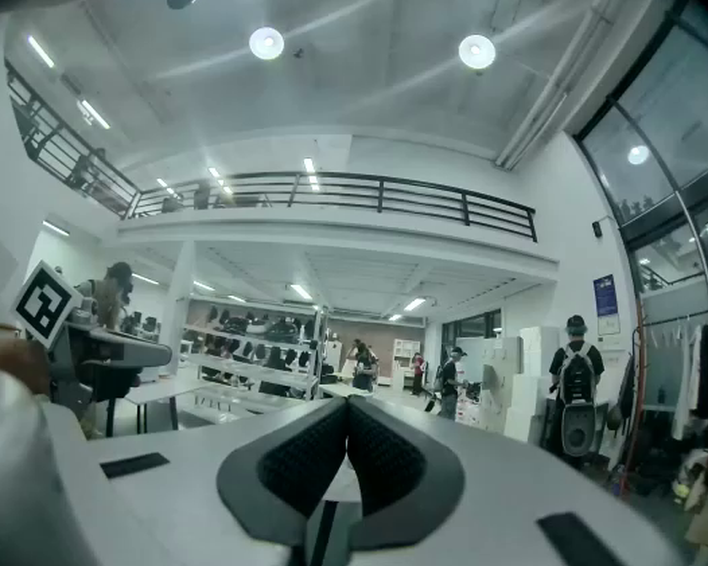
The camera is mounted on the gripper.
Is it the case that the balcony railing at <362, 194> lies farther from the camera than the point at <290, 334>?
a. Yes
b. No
a
